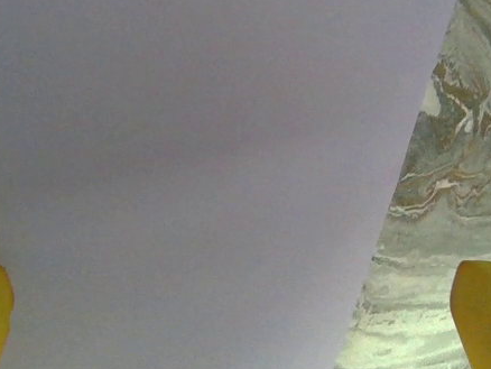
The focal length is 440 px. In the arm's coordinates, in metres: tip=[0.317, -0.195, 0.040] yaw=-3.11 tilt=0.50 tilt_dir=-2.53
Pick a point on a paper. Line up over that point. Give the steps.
Paper: pixel (148, 68)
Spot straight below the gripper: (188, 238)
Gap right in the picture ~ -0.010 m
Gap up in the picture ~ 0.044 m
Picture right, in the arm's axes = (cos(yaw), sin(yaw)) = (cos(-3.11), sin(-3.11)) = (-1.000, -0.032)
Picture up, in the arm's axes = (-sin(yaw), cos(yaw)) = (0.032, -1.000)
Move = gap right * picture right + gap up * picture up = -0.010 * (-1.000, -0.032) + 0.044 * (0.032, -1.000) = (0.011, -0.044) m
Goal = tip + move = (0.317, -0.195) + (0.011, -0.044) = (0.328, -0.239) m
Distance to move = sqrt(0.011**2 + (-0.044)**2) = 0.045 m
Lined up already (within 0.02 m)? 0.045 >= 0.02, so no
